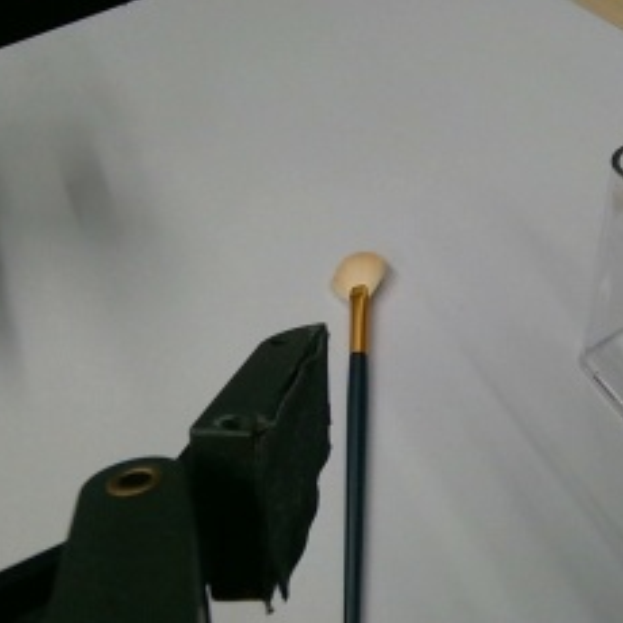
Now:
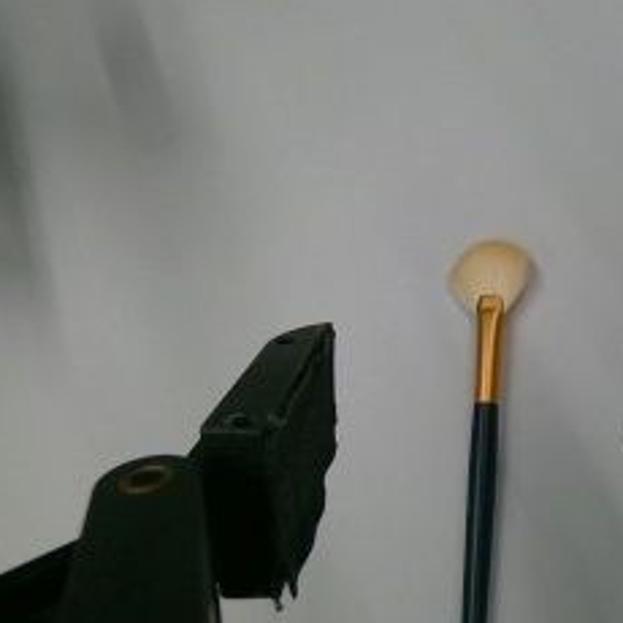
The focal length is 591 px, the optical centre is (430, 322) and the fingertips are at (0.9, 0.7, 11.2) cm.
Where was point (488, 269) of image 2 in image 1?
[357, 269]
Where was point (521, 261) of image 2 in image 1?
[380, 262]
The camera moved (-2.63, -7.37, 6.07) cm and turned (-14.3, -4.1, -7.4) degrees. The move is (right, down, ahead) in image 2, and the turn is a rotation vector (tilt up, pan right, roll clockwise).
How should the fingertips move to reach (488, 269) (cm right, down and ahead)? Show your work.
Match in image 1: (357, 269)
Lens distortion: small
Without the rotation = (357, 269) rotated by (14.3, 4.1, 7.4) degrees = (414, 108)
Parallax in y = 108 − 269 = -161 px
Pixels from centre = 108 − 322 = -214 px
Depth = (focal length × move down − pixels from centre × move ahead) / parallax = (591 × (-7.37) − (-214) × 6.07) / (-161) = (-4355.67 − (-1298.98)) / (-161) = -3056.69 / (-161) = 19.0 cm
Right of the camera = (x − centre x) × depth / focal length = (488 − 430) × 19.0 / 591 = 1.9 cm
Down from the camera = (y − centre y) × depth / focal length = (269 − 322) × 19.0 / 591 = -1.7 cm
From the fingertips = (right, down, depth) − fingertips = (1.9, -1.7, 19.0) − (0.9, 0.7, 11.2) = (1.0, -2.4, 7.8) cm
Is that point where the fingertips would close? no
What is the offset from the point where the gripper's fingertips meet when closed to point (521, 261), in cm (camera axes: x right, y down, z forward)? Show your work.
Match in image 1: (380, 262)
Lens distortion: small
Without the rotation = (380, 262) rotated by (14.3, 4.1, 7.4) degrees = (439, 103)
Parallax in y = 103 − 261 = -158 px
Pixels from centre = 103 − 322 = -219 px
Depth = (focal length × move down − pixels from centre × move ahead) / parallax = (591 × (-7.37) − (-219) × 6.07) / (-158) = (-4355.67 − (-1329.33)) / (-158) = -3026.34 / (-158) = 19.2 cm
Right of the camera = (x − centre x) × depth / focal length = (521 − 430) × 19.2 / 591 = 3.0 cm
Down from the camera = (y − centre y) × depth / focal length = (261 − 322) × 19.2 / 591 = -2.0 cm
From the fingertips = (right, down, depth) − fingertips = (3.0, -2.0, 19.2) − (0.9, 0.7, 11.2) = (2.1, -2.7, 8.0) cm
Is that point where the fingertips would close? no
